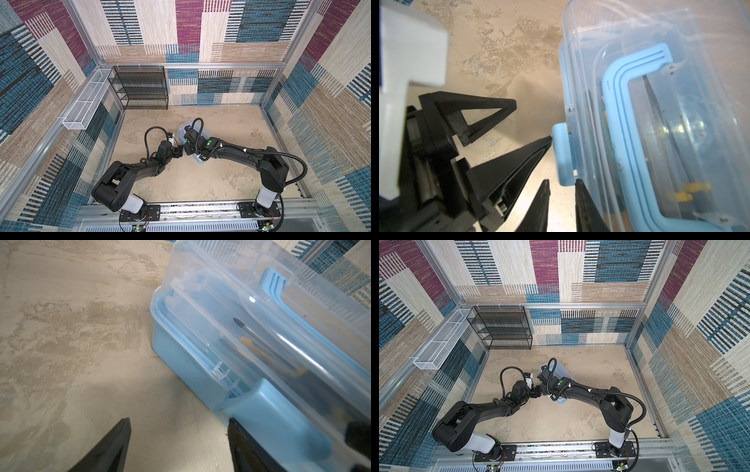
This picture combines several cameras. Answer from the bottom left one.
**Report the horizontal and vertical correction that brings the gripper in line with the tools at column 250, row 330.
(A) left 51 millimetres / up 60 millimetres
(B) right 51 millimetres / down 60 millimetres
(C) left 51 millimetres / down 60 millimetres
(D) right 51 millimetres / up 60 millimetres**
(D) right 51 millimetres / up 60 millimetres

**What advance is still needed to bring the fingertips level with the tools at column 250, row 330?
(A) 25 millimetres
(B) 43 millimetres**
(A) 25 millimetres

